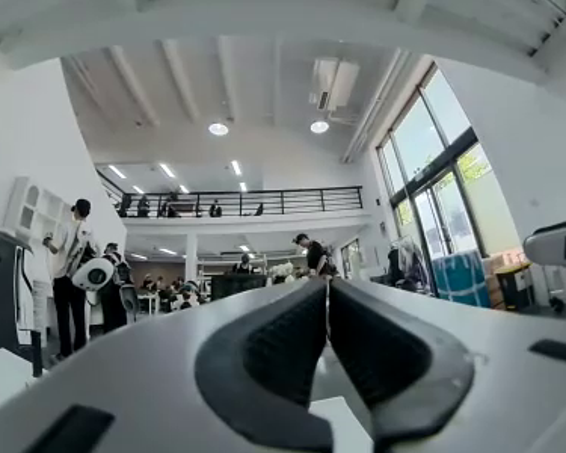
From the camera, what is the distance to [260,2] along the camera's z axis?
1.044 metres

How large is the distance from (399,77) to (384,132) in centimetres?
187.5

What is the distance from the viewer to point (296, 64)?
4647mm

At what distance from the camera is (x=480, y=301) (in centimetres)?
207.9

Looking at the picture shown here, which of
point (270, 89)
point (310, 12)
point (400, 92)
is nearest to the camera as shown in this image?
point (310, 12)

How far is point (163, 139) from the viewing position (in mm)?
6836

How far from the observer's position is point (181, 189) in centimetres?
700.7

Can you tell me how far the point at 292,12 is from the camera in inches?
41.25

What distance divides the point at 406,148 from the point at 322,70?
2.887 meters

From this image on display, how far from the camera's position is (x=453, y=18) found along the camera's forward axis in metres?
1.038

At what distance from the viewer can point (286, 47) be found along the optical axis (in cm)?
419.9

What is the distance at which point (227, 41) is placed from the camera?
4190 millimetres

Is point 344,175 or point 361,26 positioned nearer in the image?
point 361,26

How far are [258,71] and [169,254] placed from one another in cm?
653.2

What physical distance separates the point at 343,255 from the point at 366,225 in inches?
62.88

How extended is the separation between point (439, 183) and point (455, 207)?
644 millimetres

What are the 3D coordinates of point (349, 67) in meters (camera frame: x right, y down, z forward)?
(1.420, -3.569, 4.158)

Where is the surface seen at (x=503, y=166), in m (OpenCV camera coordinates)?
(2.941, -0.635, 2.139)

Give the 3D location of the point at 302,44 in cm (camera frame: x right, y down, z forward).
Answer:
(29.6, -404.3, 407.2)

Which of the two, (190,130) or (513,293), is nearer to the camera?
(513,293)

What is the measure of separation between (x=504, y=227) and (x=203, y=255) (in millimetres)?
7898

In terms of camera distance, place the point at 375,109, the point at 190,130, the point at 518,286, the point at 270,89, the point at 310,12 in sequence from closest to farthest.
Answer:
the point at 310,12 → the point at 518,286 → the point at 375,109 → the point at 270,89 → the point at 190,130

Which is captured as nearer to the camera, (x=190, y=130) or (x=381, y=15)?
(x=381, y=15)
